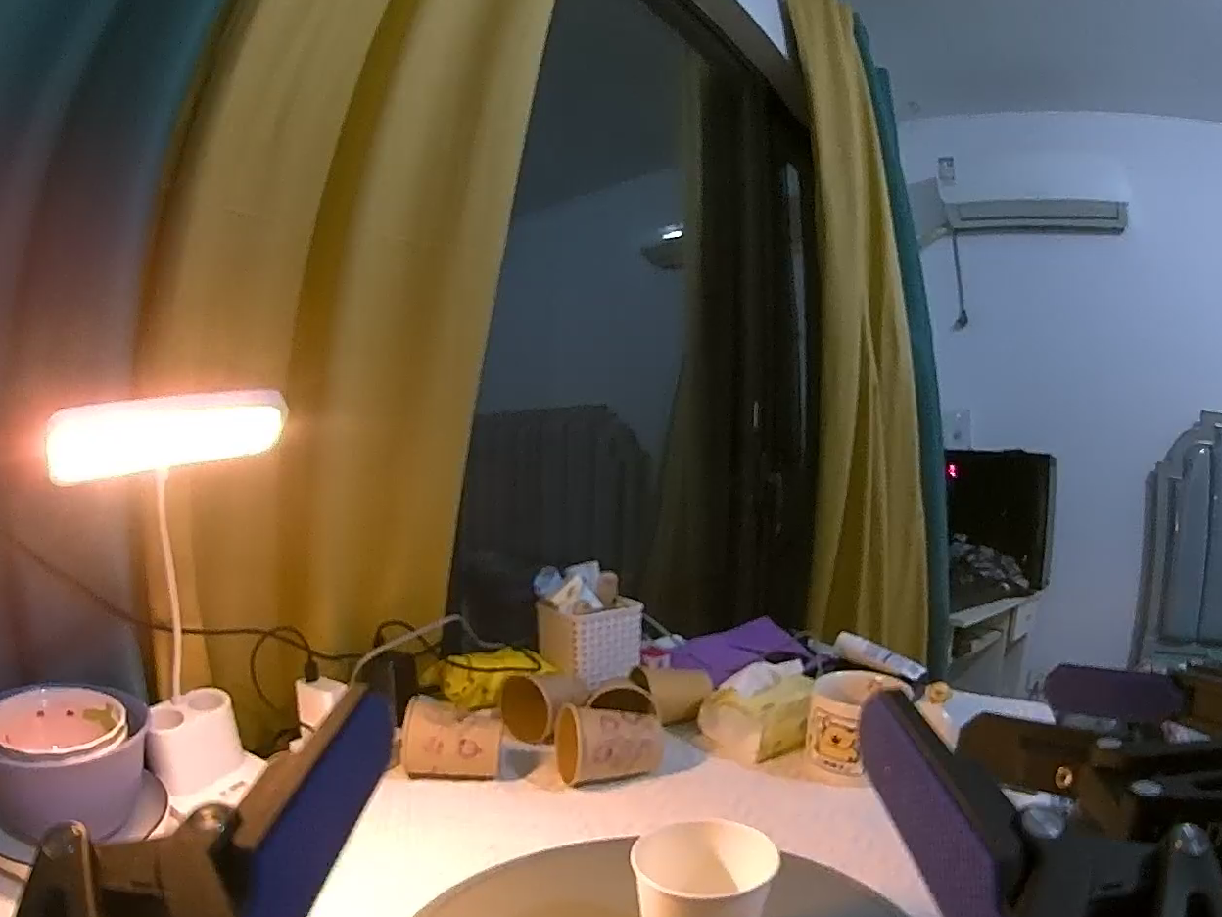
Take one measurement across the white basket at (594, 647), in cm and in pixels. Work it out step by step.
Real span ≈ 12.2 cm
Opposite edges: (539, 644), (641, 639)
Apparent span = √((641 − 539)² + (644 − 639)²) = 102 px
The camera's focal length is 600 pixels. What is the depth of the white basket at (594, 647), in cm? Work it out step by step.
Distance from the camera = focal length × real span / apparent span = 600 × 12.2 / 102 = 71.8 cm
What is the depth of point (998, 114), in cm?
177.5
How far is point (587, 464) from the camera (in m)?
1.078
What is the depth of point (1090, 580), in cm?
173.7
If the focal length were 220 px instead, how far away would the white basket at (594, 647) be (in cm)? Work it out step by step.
Distance from the camera = focal length × real span / apparent span = 220 × 12.2 / 102 = 26.3 cm
